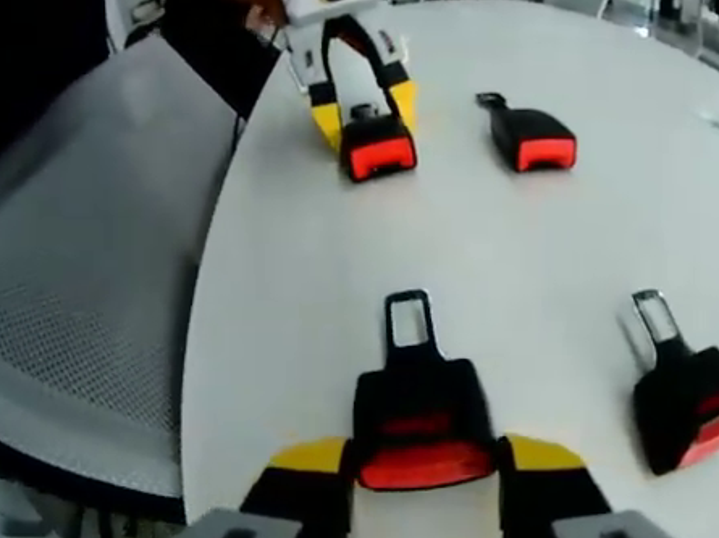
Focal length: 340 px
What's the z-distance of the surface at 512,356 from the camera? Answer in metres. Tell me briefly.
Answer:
Close to 0.138m.
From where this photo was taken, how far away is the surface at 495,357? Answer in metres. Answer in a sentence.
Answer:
It's about 0.140m away.
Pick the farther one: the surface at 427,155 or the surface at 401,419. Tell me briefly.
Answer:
Farther: the surface at 427,155
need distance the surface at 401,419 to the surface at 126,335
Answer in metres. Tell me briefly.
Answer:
About 0.169m.
